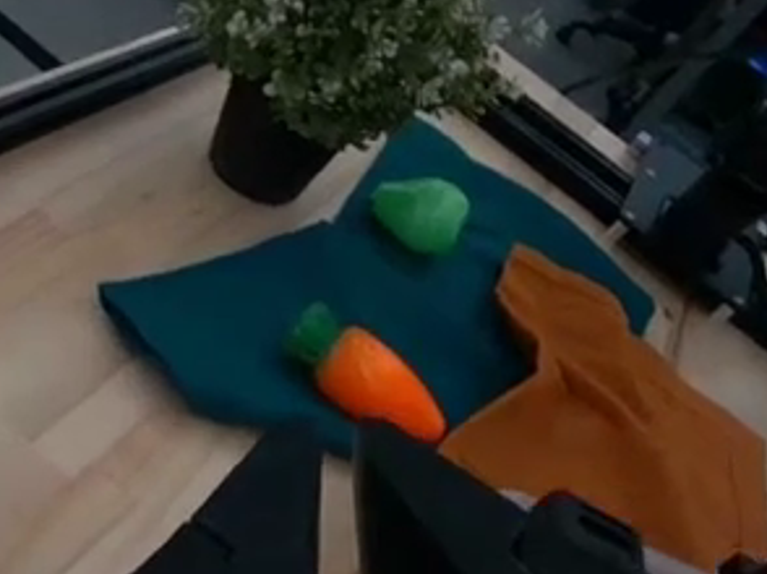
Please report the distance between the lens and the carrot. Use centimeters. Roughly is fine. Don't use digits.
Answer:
forty-one centimetres
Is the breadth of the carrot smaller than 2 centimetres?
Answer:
no
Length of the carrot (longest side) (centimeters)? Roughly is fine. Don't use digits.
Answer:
nine centimetres
